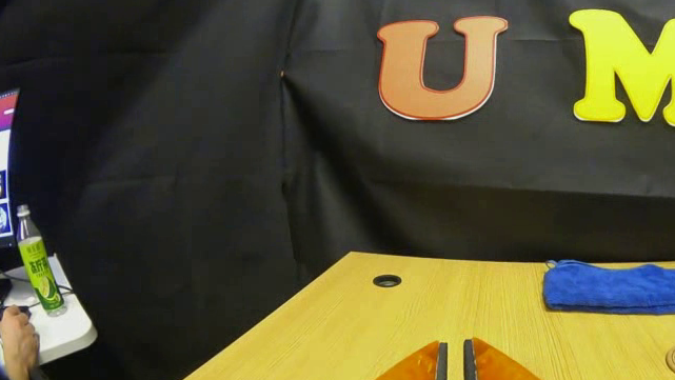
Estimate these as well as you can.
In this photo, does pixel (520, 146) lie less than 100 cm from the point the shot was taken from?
Yes
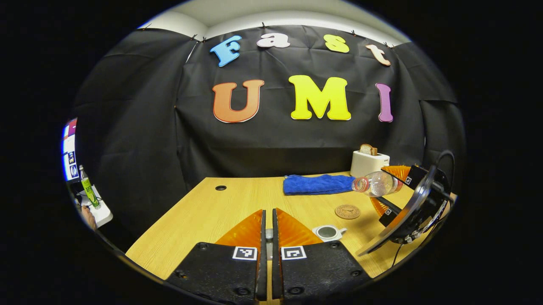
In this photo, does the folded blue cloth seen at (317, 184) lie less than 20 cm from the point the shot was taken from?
No
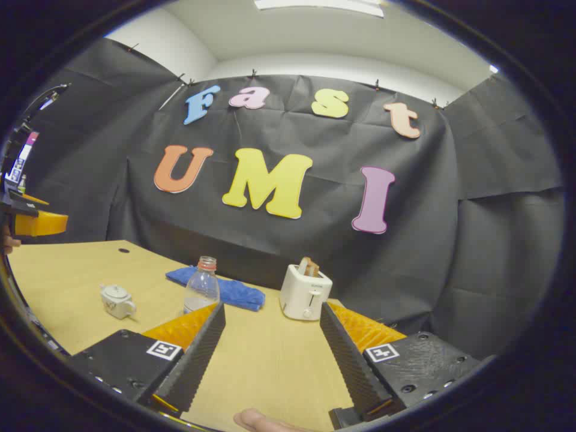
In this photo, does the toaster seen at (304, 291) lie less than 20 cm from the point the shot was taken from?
No
